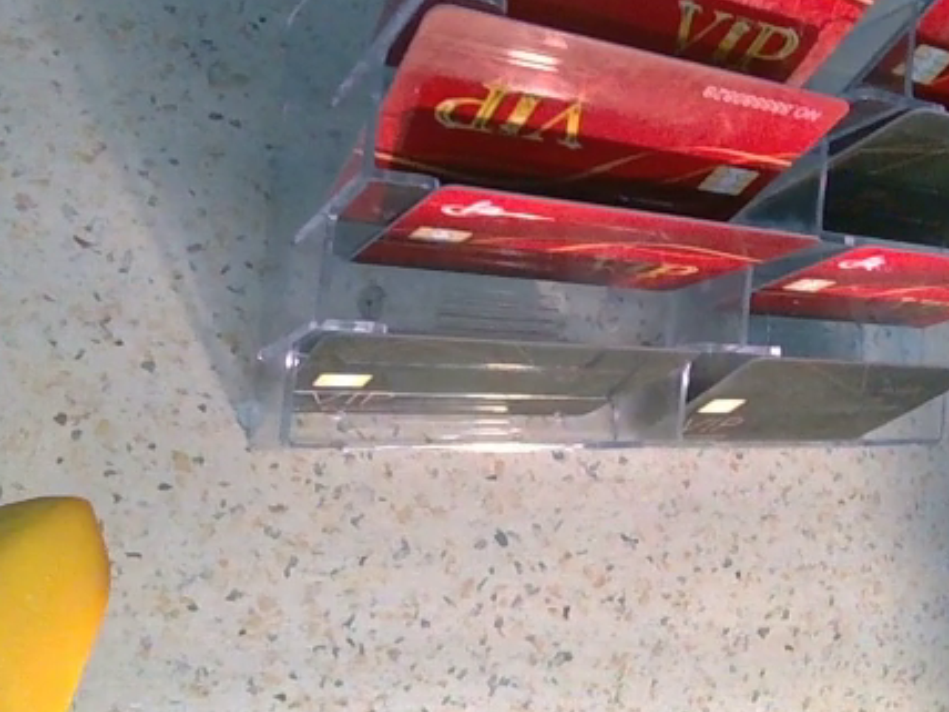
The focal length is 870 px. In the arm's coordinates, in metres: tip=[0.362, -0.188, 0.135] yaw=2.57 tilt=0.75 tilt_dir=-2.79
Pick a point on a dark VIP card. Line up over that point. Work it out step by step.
Dark VIP card: at (774, 400)
Going straight down, the gripper lands at: (272, 428)
Offset right in the picture: about 0.126 m
Offset up in the picture: about 0.004 m
Picture right, in the arm's axes = (cos(yaw), sin(yaw)) = (cos(2.57), sin(2.57)) = (-0.841, 0.541)
Picture up, in the arm's axes = (-sin(yaw), cos(yaw)) = (-0.541, -0.841)
Move = offset right * picture right + offset up * picture up = 0.126 * (-0.841, 0.541) + 0.004 * (-0.541, -0.841) = (-0.108, 0.065) m
Target = tip + move = (0.362, -0.188) + (-0.108, 0.065) = (0.254, -0.123) m
Distance to move = sqrt((-0.108)^2 + 0.065^2) = 0.126 m
Lined up to begin with (within 0.02 m)? 0.126 >= 0.02, so no
